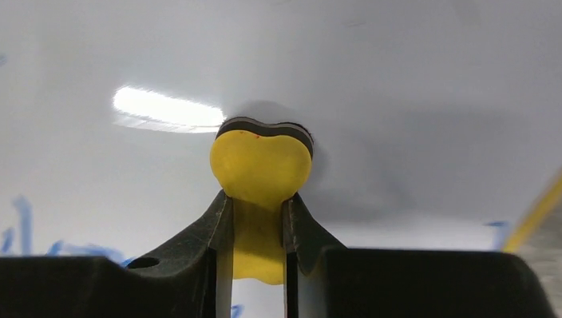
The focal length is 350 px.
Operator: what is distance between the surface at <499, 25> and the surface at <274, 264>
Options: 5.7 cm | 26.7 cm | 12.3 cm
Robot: 12.3 cm
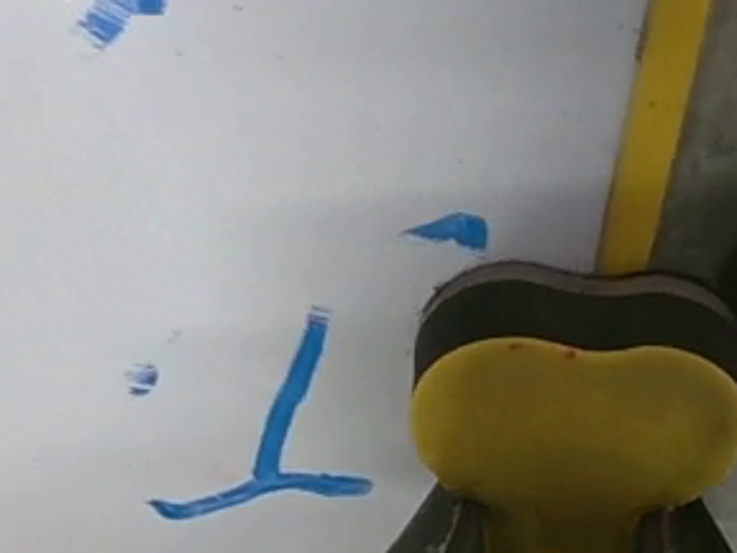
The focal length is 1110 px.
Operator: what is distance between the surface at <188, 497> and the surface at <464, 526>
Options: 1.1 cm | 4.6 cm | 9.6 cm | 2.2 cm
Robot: 4.6 cm
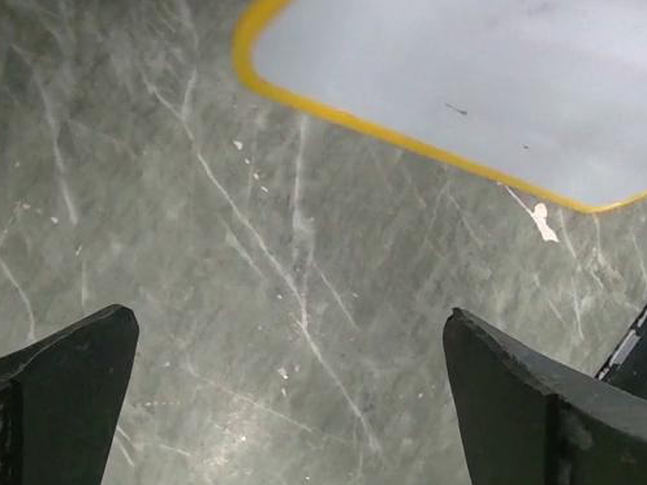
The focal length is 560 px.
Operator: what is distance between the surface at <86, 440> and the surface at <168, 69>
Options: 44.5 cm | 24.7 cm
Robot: 24.7 cm
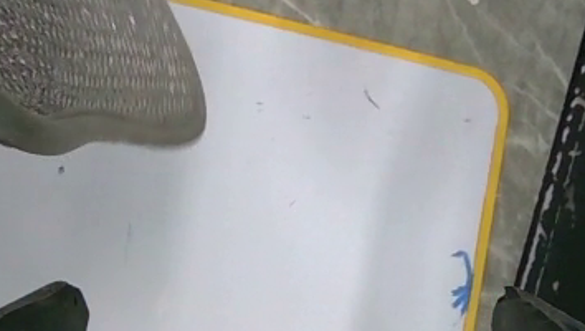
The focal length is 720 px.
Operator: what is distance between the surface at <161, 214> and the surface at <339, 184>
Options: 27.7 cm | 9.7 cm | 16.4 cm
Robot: 9.7 cm
